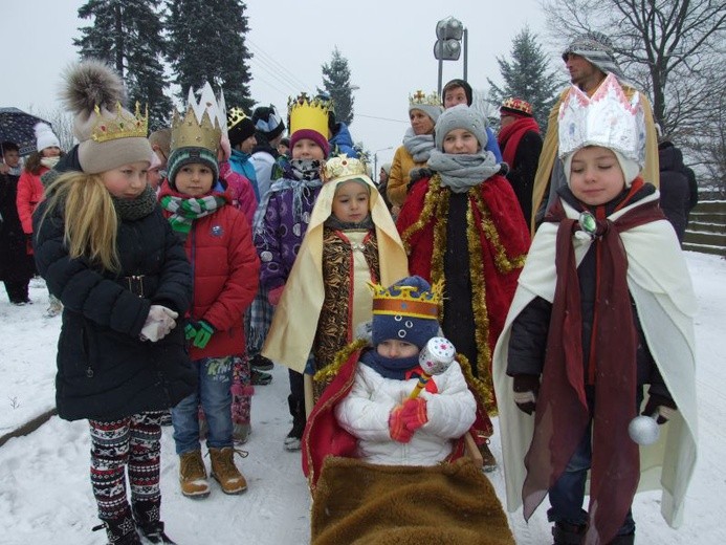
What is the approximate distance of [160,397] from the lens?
2.51 metres

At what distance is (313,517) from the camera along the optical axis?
2.21 m

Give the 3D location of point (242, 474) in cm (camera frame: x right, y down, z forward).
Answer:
(-74, 124, 342)

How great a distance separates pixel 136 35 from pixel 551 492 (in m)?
22.2

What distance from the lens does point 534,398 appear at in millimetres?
2432

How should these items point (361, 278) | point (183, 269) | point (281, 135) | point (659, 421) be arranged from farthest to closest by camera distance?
point (281, 135) → point (361, 278) → point (183, 269) → point (659, 421)

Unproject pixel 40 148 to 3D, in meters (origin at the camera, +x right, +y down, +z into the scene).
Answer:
(-4.22, -1.62, 7.25)

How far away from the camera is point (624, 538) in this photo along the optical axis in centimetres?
240

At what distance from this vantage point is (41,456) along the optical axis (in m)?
3.51

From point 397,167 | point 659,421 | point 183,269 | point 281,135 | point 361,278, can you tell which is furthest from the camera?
point 281,135

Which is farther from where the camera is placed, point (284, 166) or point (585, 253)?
point (284, 166)

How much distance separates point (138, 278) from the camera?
2.52 metres

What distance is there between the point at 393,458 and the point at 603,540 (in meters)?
0.93

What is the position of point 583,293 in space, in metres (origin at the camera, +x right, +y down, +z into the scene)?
(0.93, 0.09, 2.35)

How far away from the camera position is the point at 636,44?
1844 cm

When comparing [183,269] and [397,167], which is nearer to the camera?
[183,269]

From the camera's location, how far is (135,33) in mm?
20281

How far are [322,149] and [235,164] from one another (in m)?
1.38

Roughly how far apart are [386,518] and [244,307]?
148 centimetres

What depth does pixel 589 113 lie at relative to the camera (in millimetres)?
2262

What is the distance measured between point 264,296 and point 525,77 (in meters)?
29.7

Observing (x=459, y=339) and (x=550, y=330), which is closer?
(x=550, y=330)

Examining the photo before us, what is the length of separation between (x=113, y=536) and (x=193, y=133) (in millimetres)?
2115
